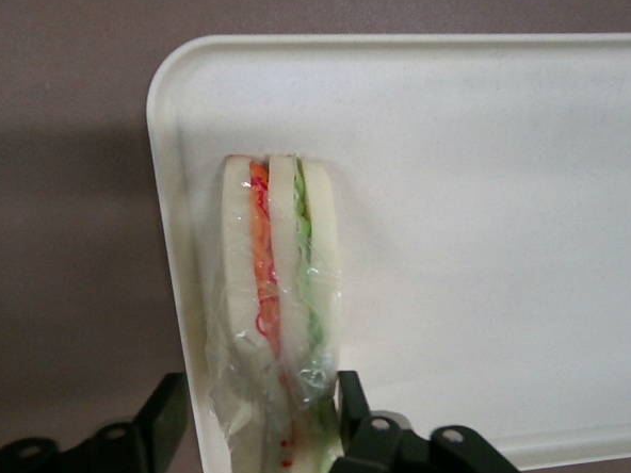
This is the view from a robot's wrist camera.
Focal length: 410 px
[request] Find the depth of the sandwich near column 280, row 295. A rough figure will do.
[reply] 15 cm
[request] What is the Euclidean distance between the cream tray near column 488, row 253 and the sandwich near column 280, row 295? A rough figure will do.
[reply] 14 cm
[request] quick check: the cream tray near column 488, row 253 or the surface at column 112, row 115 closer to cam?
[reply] the surface at column 112, row 115
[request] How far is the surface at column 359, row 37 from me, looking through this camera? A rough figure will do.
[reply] 19 cm
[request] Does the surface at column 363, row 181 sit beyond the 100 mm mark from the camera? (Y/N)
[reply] Y
